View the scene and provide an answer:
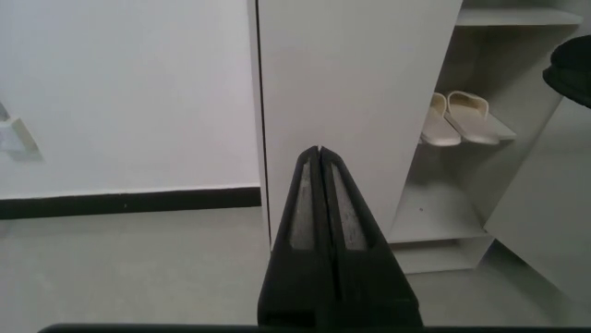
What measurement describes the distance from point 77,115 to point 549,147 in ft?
2.796

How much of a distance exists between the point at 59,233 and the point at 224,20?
2.130 ft

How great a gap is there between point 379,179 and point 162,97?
454mm

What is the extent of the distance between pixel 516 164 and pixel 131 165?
79.0 cm

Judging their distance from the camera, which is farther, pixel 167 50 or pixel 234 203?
pixel 234 203

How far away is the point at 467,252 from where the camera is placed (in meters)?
0.681

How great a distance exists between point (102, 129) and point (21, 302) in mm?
388

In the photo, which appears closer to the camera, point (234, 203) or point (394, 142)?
point (394, 142)

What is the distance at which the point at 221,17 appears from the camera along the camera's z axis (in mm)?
530

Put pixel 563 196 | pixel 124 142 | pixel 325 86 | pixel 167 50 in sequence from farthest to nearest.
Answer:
1. pixel 124 142
2. pixel 167 50
3. pixel 563 196
4. pixel 325 86

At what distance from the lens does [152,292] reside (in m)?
0.636

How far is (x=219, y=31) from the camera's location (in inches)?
21.43

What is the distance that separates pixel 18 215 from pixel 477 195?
109.0 cm

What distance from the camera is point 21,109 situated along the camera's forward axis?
1.970 ft

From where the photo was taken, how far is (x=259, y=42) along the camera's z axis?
1.037 feet

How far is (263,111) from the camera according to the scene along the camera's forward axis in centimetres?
36.6

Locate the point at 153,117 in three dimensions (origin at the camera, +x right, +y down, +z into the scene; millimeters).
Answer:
(-293, -114, 635)

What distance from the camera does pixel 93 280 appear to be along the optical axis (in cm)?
65.5

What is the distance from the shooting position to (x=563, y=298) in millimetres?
641

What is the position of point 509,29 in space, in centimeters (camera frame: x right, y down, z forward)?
(38.0, -25.0, 52.7)

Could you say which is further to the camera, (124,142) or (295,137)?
(124,142)

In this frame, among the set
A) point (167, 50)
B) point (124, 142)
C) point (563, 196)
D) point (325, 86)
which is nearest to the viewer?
point (325, 86)

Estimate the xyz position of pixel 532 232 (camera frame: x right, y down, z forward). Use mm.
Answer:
(412, 105, 515)
